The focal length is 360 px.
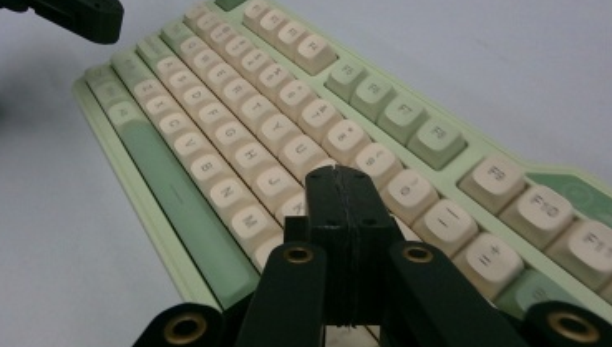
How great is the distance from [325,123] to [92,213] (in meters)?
0.14

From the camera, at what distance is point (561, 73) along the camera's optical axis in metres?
0.21

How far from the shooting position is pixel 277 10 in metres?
0.22

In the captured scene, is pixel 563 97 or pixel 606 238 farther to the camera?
pixel 563 97

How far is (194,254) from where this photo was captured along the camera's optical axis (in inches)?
5.78

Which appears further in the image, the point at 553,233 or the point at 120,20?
the point at 120,20

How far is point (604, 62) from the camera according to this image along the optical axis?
21.3cm

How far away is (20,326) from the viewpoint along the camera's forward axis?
0.546 feet

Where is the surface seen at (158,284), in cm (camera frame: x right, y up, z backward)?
(-7.0, -5.2, -16.9)

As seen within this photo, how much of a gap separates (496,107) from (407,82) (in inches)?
2.09

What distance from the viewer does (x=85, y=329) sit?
161 millimetres

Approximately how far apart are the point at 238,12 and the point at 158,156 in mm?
123

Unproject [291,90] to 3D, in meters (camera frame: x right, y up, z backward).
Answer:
(-0.008, 0.042, -0.183)

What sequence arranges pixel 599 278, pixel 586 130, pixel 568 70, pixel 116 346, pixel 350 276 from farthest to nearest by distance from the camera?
pixel 568 70, pixel 586 130, pixel 116 346, pixel 599 278, pixel 350 276

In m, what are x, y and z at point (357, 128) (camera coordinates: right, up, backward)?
(0.023, 0.020, -0.162)

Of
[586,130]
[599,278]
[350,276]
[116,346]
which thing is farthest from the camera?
[586,130]

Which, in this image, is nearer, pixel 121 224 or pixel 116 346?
pixel 116 346

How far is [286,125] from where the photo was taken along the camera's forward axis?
174mm

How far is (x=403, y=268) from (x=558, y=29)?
0.820 ft

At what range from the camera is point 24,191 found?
21.4cm

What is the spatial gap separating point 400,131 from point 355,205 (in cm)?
8.3

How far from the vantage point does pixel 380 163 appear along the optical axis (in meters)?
0.15

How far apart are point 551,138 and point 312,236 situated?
0.17 meters
